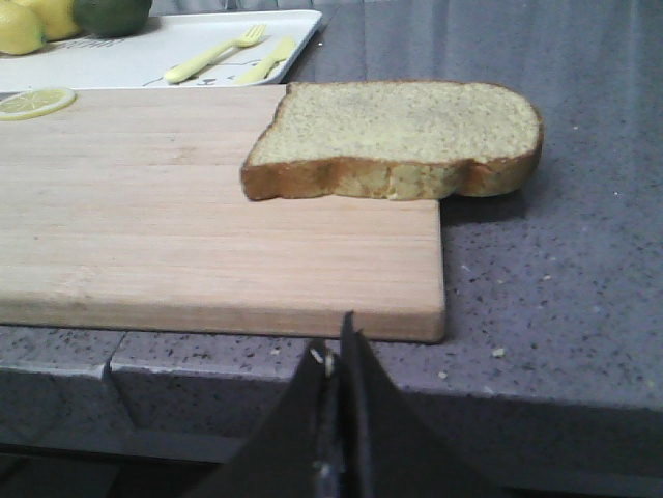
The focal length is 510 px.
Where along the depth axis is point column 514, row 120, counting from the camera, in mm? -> about 260 millimetres
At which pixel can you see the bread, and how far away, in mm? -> column 399, row 136, 255 millimetres
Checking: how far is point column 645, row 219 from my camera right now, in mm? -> about 237 millimetres
